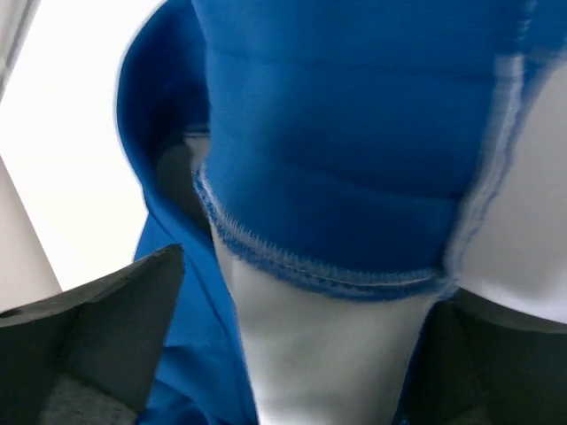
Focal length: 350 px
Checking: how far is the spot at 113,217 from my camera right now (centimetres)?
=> It's roughly 33.6 centimetres from the lens.
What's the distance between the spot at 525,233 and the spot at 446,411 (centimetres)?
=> About 7.2 centimetres.
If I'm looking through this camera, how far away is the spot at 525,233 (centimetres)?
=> About 12.1 centimetres.
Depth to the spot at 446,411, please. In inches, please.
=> That's 3.2 inches.
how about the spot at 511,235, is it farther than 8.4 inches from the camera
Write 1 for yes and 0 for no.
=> 0
